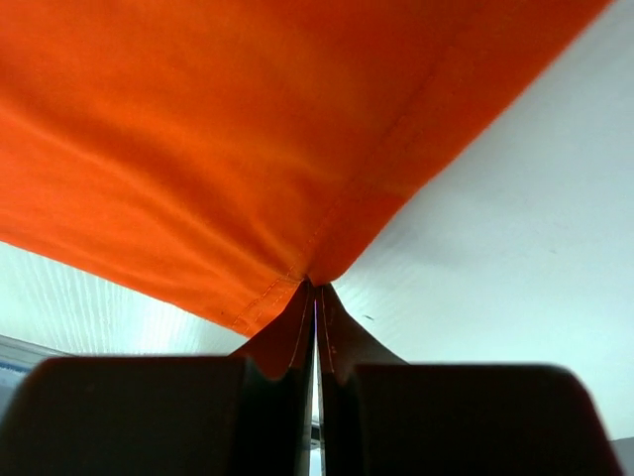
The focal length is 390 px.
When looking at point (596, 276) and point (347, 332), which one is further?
point (596, 276)

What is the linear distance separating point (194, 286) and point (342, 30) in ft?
0.408

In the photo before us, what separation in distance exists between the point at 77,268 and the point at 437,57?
0.169 m

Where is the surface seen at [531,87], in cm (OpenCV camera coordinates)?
(5.0, -3.7, 9.0)

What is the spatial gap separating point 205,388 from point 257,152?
9.0 cm

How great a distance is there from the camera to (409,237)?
0.444 ft

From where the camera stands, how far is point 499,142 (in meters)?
0.102

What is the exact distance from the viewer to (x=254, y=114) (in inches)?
4.06

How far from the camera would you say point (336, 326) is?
0.097 m

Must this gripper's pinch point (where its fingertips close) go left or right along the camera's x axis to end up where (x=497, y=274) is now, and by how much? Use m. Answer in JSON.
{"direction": "right", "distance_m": 0.069}

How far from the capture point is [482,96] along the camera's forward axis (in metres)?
0.092

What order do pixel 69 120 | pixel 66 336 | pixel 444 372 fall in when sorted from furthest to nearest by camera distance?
pixel 66 336 → pixel 69 120 → pixel 444 372

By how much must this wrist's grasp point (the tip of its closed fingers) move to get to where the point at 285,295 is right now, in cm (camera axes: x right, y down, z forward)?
(-1.2, 0.4, 1.3)

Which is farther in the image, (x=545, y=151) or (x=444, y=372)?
(x=545, y=151)

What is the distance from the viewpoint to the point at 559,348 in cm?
17.8

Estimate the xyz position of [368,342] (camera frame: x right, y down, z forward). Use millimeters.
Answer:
(11, 22, 87)

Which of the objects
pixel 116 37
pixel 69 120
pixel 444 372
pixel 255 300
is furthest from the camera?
pixel 255 300

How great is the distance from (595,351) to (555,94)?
140 millimetres

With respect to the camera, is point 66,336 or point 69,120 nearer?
point 69,120

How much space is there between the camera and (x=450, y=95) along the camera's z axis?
9.3 cm

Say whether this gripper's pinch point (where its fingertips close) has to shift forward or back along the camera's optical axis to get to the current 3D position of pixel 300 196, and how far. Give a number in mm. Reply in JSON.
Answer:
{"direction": "back", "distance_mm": 27}

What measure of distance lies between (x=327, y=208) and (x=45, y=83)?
3.39 inches

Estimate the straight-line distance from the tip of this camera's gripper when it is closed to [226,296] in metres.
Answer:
0.046

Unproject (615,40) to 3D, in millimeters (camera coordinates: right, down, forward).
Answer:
(62, -43, 81)

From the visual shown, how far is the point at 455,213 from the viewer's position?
12.4 centimetres

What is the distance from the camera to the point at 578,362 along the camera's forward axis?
0.185m

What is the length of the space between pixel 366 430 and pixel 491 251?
12.0cm
